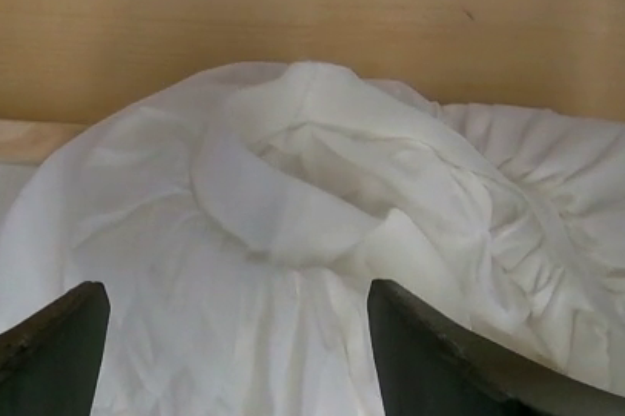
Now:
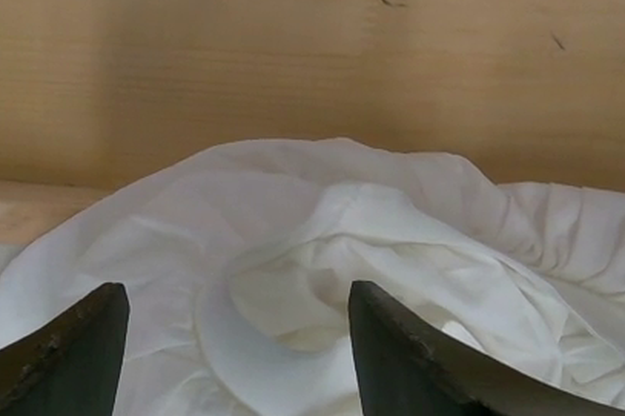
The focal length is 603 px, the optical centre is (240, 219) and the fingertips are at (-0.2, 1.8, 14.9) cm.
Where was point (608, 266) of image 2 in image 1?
[515, 154]
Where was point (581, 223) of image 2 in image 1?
[493, 126]
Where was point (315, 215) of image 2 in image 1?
[283, 97]
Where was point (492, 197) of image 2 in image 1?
[423, 105]
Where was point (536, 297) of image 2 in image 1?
[463, 179]
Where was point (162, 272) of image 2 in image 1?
[165, 146]
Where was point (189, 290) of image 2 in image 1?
[185, 156]
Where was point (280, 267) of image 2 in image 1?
[261, 151]
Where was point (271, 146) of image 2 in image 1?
[248, 66]
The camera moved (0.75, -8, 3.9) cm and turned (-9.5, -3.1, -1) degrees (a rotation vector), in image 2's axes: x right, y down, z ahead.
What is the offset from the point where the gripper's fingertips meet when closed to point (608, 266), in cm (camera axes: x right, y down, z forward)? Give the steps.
In image 1: (515, 154)
Lens distortion: small
Corrected for the turn = (515, 154) rotated by (9.5, 3.1, 1) degrees = (567, 52)
Parallax in y = 52 − 266 = -214 px
Pixels from centre = 52 − 219 = -167 px
Depth = (focal length × move down − pixels from centre × move ahead) / parallax = (603 × (-8) − (-167) × 3.9) / (-214) = (-4824 − (-651.3)) / (-214) = -4172.7 / (-214) = 19.5 cm
Right of the camera ≈ 12.1 cm
Down from the camera ≈ 1.6 cm
From the fingertips = (right, down, depth) − fingertips = (12.1, 1.6, 19.5) − (-0.2, 1.8, 14.9) = (12.3, -0.2, 4.6) cm
If I closed now, would that point be between the fingertips? no
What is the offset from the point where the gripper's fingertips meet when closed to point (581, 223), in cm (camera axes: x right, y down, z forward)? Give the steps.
In image 1: (493, 126)
Lens distortion: small
Corrected for the turn = (493, 126) rotated by (9.5, 3.1, 1) degrees = (546, 21)
Parallax in y = 21 − 223 = -202 px
Pixels from centre = 21 − 219 = -198 px
Depth = (focal length × move down − pixels from centre × move ahead) / parallax = (603 × (-8) − (-198) × 3.9) / (-202) = (-4824 − (-772.2)) / (-202) = -4051.8 / (-202) = 20.1 cm
Right of the camera = (x − centre x) × depth / focal length = (581 − 240) × 20.1 / 603 = 11.4 cm
Down from the camera = (y − centre y) × depth / focal length = (223 − 219) × 20.1 / 603 = 0.1 cm
From the fingertips = (right, down, depth) − fingertips = (11.4, 0.1, 20.1) − (-0.2, 1.8, 14.9) = (11.6, -1.7, 5.2) cm
If I closed now, would that point be between the fingertips? no
